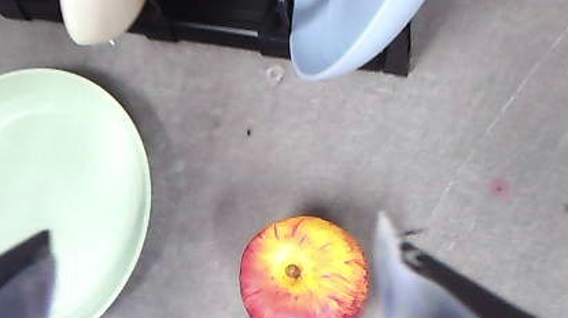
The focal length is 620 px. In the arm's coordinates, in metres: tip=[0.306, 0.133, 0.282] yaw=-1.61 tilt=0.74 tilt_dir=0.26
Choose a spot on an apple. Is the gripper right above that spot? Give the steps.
Apple: at (306, 280)
Going straight down, the gripper lands at: (321, 303)
Gap right in the picture ≈ -0.008 m
Gap up in the picture ≈ 0.013 m
Picture right, in the arm's axes = (cos(yaw), sin(yaw)) = (cos(-1.61), sin(-1.61)) = (-0.039, -0.999)
Picture up, in the arm's axes = (-sin(yaw), cos(yaw)) = (0.999, -0.039)
Move = gap right × picture right + gap up × picture up = -0.008 × (-0.039, -0.999) + 0.013 × (0.999, -0.039) = (0.013, 0.007) m
New position = tip + move = (0.306, 0.133) + (0.013, 0.007) = (0.319, 0.140) m
Distance to move = √(0.013² + 0.007²) = 0.015 m
Lined up (within 0.02 m)? 0.015 < 0.02, so yes
